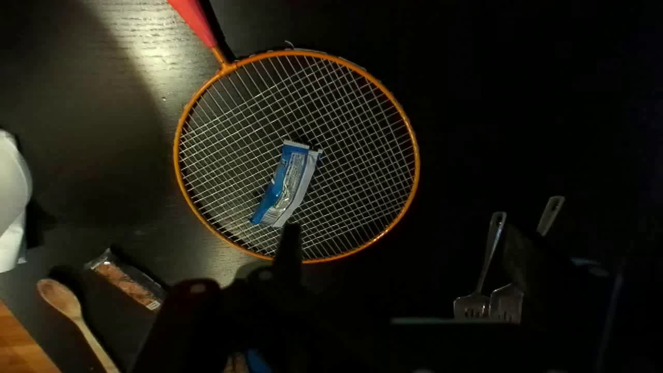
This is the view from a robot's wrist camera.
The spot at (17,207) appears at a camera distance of 45.0 cm.
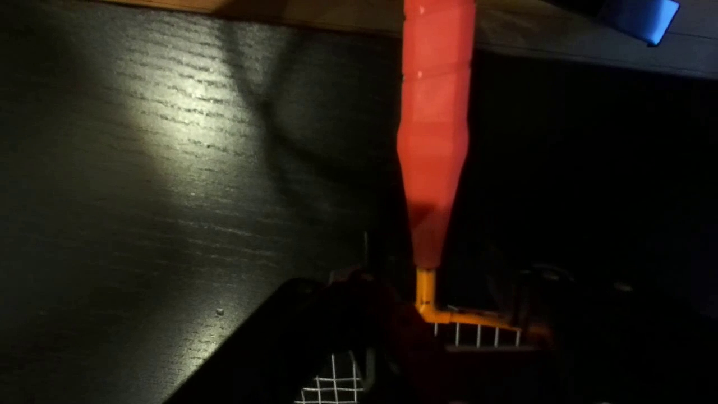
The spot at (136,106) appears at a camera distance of 17.4 cm.
